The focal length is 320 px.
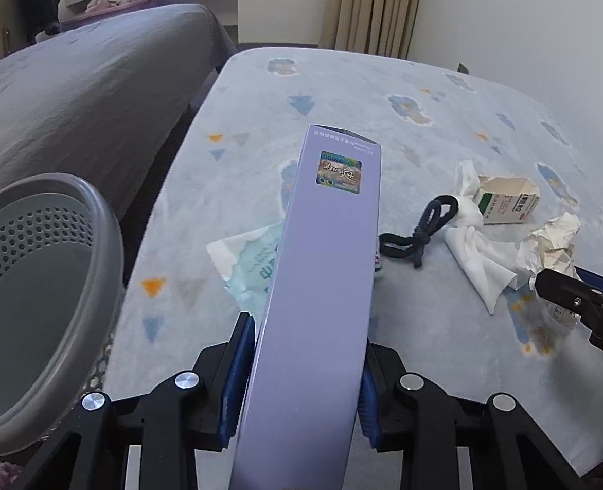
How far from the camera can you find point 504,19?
2.334 feet

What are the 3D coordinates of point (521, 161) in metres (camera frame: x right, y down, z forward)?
(0.294, -0.110, 0.336)

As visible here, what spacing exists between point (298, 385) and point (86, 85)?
0.587 metres

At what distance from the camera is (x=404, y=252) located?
21.8 centimetres

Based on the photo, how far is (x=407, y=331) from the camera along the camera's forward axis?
0.187 meters

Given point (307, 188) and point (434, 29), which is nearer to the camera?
point (307, 188)

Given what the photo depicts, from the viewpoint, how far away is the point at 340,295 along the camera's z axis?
0.305 feet

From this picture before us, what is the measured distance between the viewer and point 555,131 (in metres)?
0.439

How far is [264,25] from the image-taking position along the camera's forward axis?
1.605 metres

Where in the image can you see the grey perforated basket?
[16, 303]

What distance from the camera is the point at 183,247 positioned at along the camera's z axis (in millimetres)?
214

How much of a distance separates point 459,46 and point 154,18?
118.8cm

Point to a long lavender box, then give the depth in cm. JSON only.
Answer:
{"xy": [319, 309], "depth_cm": 9.0}

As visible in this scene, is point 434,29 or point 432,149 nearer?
point 432,149

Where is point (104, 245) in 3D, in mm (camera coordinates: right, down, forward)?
(-136, 1, 188)

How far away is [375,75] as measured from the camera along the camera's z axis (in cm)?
45.2

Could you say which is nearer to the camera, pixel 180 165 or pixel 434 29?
pixel 180 165

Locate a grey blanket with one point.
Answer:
[41,103]

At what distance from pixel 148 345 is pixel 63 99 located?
1.517 ft
